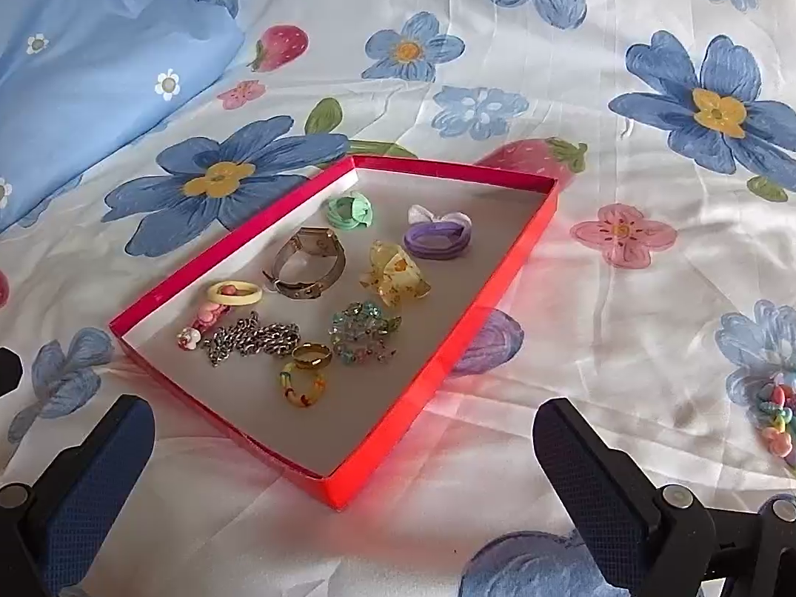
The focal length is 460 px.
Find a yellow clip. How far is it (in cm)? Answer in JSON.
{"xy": [395, 273], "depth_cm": 27.4}
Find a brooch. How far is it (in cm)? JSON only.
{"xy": [365, 333], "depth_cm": 26.6}
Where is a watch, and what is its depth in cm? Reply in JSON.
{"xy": [304, 264], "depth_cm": 35.1}
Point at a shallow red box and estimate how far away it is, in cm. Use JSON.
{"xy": [331, 488], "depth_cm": 16.4}
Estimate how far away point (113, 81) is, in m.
0.608
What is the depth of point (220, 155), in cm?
54.6
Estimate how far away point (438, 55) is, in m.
0.564
